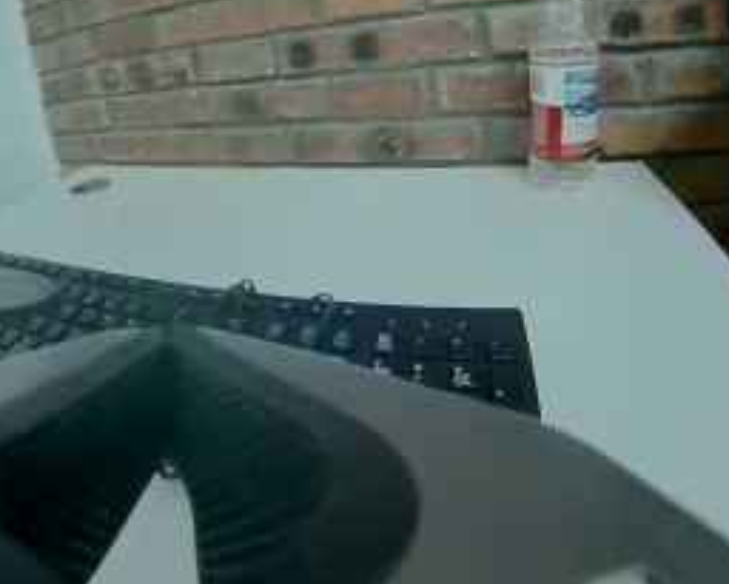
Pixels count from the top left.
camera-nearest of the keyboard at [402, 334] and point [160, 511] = point [160, 511]
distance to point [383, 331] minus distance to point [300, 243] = -15.4 cm
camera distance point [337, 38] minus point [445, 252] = 8.4 cm
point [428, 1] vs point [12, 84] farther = point [12, 84]
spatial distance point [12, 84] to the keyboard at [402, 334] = 82.5 cm
